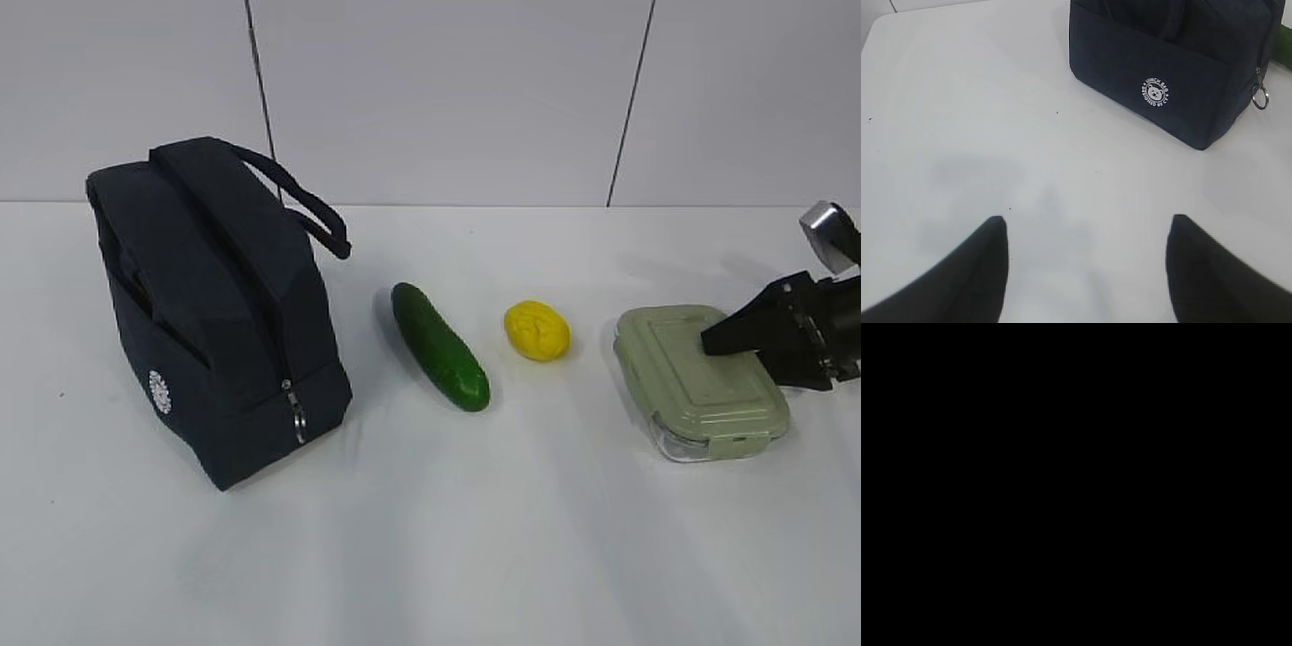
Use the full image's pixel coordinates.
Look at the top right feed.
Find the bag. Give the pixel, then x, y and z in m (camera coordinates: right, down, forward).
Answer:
(1178, 51), at (0.100, -0.108, 0.360)

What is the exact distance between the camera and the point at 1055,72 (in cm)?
51.3

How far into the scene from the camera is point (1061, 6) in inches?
23.63

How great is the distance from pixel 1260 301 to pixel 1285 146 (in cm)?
39.6

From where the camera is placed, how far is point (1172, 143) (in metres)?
0.43

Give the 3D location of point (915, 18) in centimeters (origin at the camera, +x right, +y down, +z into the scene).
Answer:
(-26.5, -23.4, 60.7)

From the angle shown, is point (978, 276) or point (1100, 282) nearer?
point (978, 276)

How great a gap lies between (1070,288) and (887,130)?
30.5 cm

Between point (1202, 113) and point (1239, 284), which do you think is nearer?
point (1239, 284)

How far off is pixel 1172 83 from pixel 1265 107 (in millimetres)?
144

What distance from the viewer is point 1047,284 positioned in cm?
34.7

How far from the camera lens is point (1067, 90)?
49.2cm

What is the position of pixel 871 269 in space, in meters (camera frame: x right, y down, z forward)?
(-0.196, 0.104, 0.366)

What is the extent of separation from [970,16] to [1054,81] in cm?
21.3

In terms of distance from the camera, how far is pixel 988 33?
57.2cm

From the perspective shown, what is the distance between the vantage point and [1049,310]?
335mm

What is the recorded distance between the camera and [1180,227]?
0.11m

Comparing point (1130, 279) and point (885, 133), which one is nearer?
point (1130, 279)
